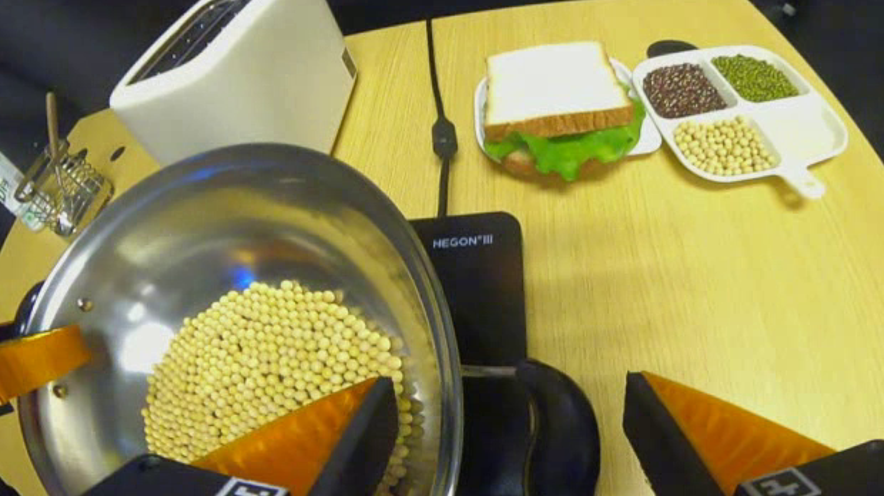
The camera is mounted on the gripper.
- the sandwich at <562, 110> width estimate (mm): 109
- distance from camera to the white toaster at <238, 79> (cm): 26.0
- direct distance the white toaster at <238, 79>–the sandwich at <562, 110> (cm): 21.7
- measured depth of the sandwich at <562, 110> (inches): 11.6
